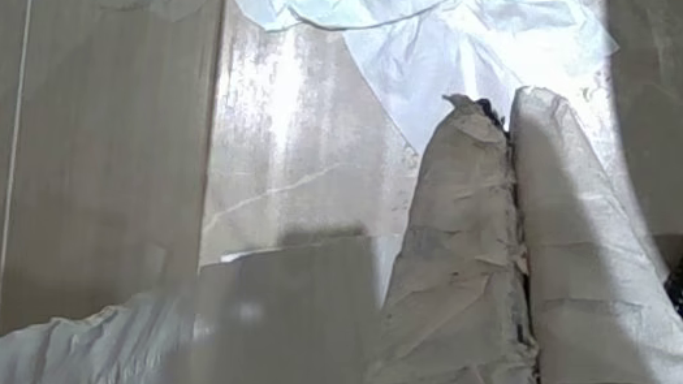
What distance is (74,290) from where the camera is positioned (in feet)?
1.42

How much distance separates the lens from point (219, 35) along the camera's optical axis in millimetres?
617

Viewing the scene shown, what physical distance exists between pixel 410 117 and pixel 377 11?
0.260ft

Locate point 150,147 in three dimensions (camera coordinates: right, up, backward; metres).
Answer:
(-0.109, 0.026, -0.504)

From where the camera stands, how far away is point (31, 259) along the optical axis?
387 millimetres

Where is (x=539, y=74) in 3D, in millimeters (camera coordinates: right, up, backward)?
(142, 85, -599)

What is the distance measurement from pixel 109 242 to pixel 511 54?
0.30m

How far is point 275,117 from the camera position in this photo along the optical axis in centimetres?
61.5

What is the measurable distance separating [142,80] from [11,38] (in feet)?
0.45

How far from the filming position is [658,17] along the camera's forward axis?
59.4 cm

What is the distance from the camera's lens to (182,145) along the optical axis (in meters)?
0.56

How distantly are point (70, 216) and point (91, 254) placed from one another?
3.5 centimetres

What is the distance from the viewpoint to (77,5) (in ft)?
1.29

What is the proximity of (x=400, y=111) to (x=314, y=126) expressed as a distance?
0.205 feet

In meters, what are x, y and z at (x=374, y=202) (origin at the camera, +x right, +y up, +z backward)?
(0.024, -0.007, -0.609)

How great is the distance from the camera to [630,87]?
1.957 ft

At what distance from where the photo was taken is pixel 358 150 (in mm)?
609
